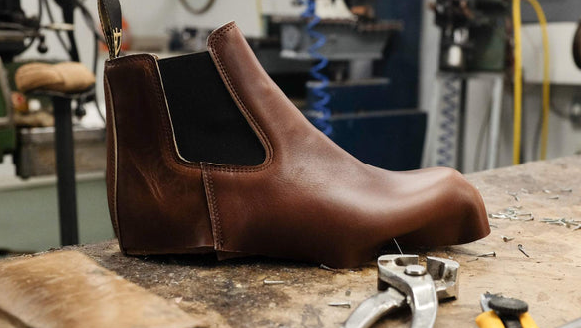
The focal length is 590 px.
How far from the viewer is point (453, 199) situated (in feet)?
2.09

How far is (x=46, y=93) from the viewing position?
146 cm

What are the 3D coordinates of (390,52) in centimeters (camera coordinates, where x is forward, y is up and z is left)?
(341, 65, -58)

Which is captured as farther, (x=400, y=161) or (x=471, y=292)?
(x=400, y=161)

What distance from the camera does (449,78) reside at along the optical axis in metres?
3.04

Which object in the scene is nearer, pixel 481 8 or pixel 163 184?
pixel 163 184

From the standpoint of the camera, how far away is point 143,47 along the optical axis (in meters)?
4.75

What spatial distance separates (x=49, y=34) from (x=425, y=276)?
482cm

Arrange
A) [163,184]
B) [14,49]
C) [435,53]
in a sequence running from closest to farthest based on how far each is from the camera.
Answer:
[163,184]
[14,49]
[435,53]

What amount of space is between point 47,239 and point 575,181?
2.26 meters

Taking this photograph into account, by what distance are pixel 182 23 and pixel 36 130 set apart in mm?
3958

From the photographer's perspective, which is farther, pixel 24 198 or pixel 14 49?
pixel 24 198

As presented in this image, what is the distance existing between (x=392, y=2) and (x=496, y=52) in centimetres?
73

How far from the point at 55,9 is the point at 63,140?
12.7 feet

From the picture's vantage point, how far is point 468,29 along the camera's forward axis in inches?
116

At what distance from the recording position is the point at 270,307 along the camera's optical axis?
53 centimetres

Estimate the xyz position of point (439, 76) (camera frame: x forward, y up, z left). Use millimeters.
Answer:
(3078, 463, -789)

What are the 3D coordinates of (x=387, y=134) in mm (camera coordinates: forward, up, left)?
(3220, 165, -533)

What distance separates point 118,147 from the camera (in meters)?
0.62

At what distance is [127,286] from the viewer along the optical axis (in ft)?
1.60

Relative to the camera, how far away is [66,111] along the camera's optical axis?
5.24 ft

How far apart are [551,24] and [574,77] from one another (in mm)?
302

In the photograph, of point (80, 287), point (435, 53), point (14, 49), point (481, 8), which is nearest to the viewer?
point (80, 287)
